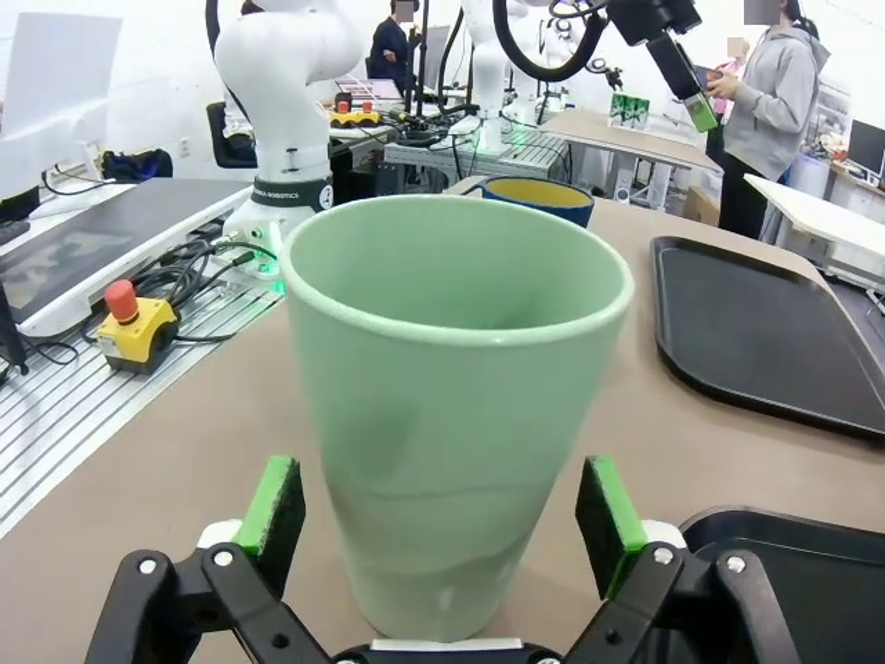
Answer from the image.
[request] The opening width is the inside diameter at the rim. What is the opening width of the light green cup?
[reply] 80mm
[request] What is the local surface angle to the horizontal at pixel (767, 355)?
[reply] 1°
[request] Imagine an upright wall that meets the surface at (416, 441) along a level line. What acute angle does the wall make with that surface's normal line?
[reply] 85°
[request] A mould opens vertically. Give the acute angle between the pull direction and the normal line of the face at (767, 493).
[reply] 0°
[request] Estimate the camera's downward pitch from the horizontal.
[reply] 31°
